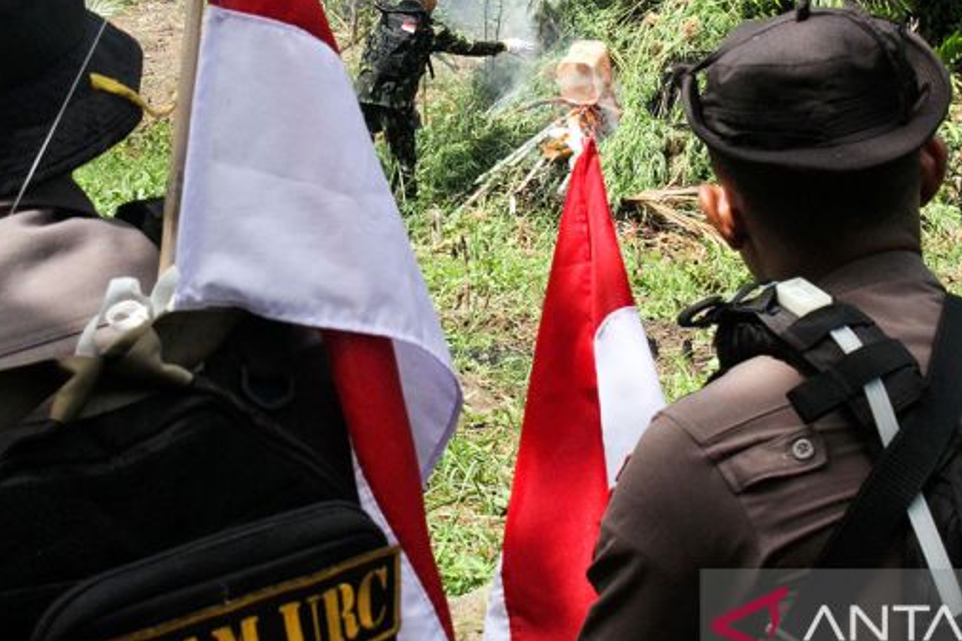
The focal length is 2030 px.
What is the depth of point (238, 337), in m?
1.622
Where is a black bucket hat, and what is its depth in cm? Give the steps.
Location: (818, 88)
Endpoints: (683, 99), (949, 78)
Size in pixels = sqrt((949 - 683)^2 + (99 - 78)^2) = 267 px
Actual size ≈ 23.0 cm
Depth = focal length * actual size / size in pixels = 2030 * 23.0 / 267 = 174.9 cm
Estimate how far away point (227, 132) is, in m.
1.699
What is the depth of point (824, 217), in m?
1.765
